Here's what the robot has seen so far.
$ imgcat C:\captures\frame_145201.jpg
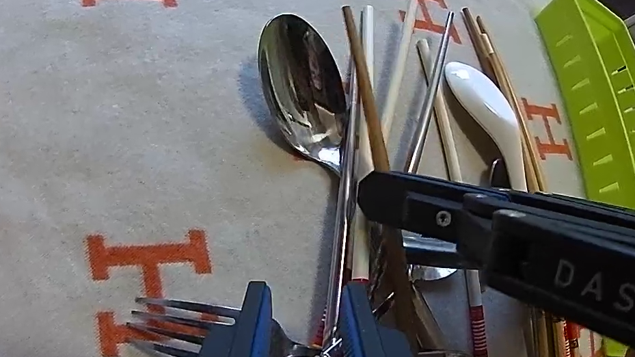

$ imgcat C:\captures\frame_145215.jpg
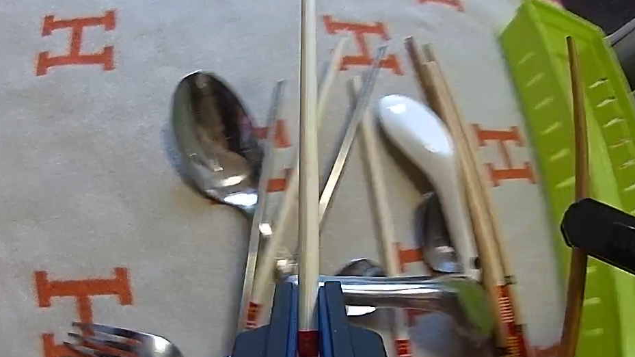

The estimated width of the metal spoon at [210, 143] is four centimetres.
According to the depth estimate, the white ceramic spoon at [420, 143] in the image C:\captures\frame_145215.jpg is twenty-three centimetres from the camera.
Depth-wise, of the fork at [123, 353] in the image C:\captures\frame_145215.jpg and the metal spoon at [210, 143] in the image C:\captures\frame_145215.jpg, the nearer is the fork.
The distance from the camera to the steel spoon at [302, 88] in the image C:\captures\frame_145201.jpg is seventeen centimetres.
